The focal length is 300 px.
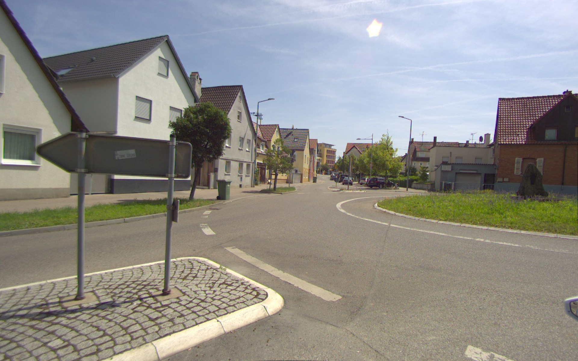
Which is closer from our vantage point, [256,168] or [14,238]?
[14,238]

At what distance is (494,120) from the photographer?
29.6m

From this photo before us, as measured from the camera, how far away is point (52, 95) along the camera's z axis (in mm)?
12523

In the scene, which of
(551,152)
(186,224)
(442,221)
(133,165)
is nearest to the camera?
(133,165)

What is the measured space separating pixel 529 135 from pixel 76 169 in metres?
34.6

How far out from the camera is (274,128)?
1520 inches

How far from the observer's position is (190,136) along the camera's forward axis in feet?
40.5

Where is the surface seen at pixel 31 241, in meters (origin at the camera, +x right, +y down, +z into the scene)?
(-5.38, 1.16, 6.14)

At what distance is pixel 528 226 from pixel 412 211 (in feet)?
12.7

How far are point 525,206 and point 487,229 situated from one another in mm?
3816

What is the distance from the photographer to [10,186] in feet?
37.5

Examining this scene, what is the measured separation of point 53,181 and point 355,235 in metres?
13.0

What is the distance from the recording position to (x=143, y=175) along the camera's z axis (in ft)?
10.7

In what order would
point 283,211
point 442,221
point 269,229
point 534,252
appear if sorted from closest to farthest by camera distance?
point 534,252 < point 269,229 < point 442,221 < point 283,211

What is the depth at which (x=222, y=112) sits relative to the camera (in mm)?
12985

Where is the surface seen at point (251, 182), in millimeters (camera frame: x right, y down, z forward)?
(-3870, 15, 29222)

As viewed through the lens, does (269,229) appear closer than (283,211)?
Yes

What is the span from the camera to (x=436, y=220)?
1021 centimetres

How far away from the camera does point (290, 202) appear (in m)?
15.2

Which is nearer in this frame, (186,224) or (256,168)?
(186,224)

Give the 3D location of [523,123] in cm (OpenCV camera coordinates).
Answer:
(2235, -543, 2845)

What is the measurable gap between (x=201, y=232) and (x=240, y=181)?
20445 millimetres

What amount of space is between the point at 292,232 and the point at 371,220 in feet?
11.2
